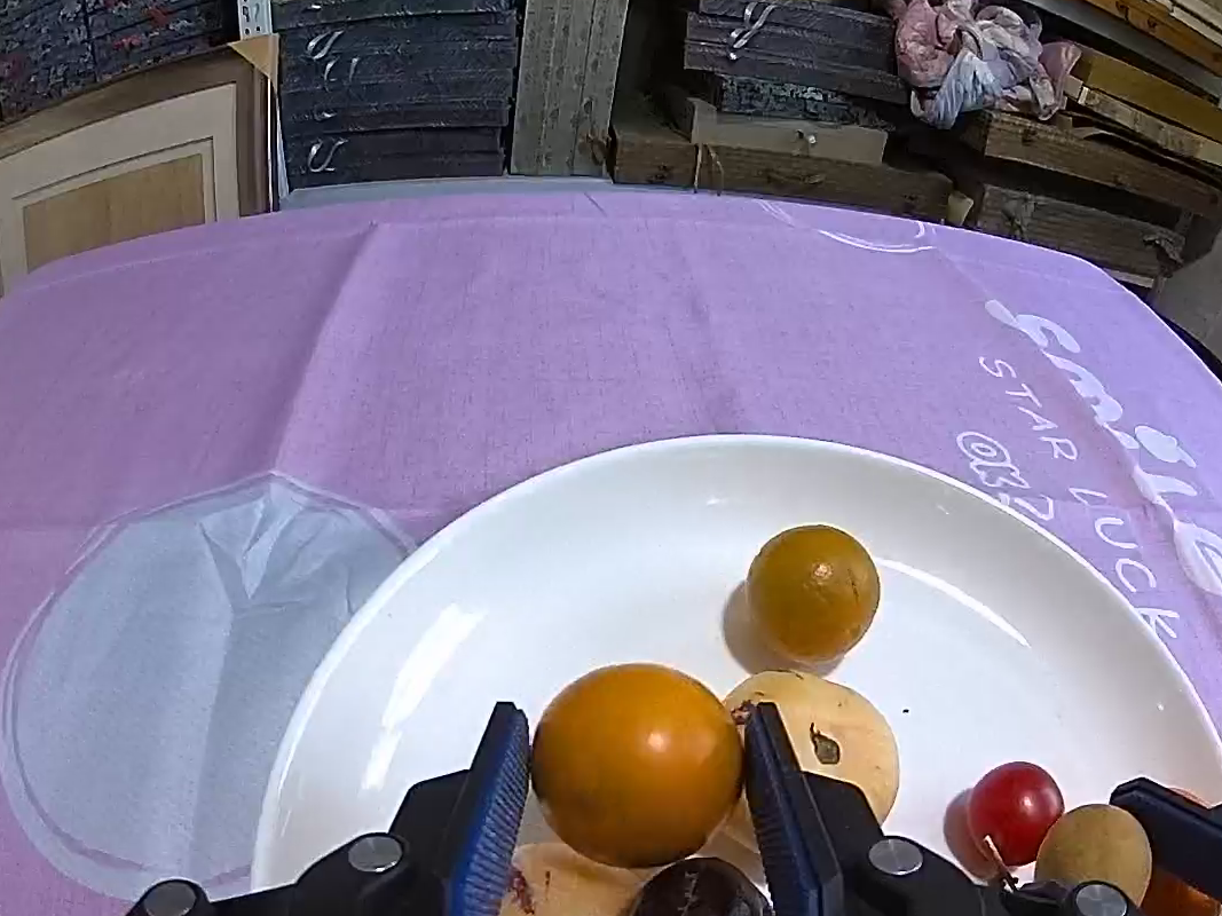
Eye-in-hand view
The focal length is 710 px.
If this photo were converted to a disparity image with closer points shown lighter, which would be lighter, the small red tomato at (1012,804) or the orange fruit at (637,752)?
the orange fruit
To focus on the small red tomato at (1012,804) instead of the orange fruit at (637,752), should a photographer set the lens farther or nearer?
farther
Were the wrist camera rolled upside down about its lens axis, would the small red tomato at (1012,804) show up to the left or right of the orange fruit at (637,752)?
left
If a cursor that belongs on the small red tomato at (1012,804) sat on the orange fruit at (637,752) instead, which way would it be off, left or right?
left
